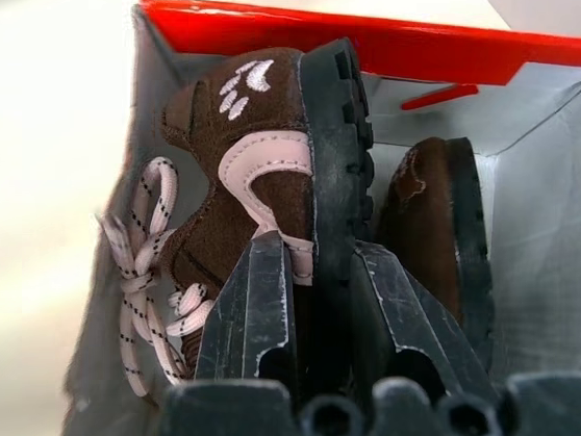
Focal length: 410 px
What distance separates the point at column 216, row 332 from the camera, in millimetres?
66 mm.
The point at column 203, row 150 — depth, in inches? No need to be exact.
Depth: 5 in.
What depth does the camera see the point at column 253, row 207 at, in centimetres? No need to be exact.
The camera is 11 cm from the point at column 253, row 207.
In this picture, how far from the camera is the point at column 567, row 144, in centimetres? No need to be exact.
The depth is 15 cm.
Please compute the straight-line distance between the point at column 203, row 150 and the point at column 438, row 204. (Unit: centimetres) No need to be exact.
Around 8 cm, point to point.
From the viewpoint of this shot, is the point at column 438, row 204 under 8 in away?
yes
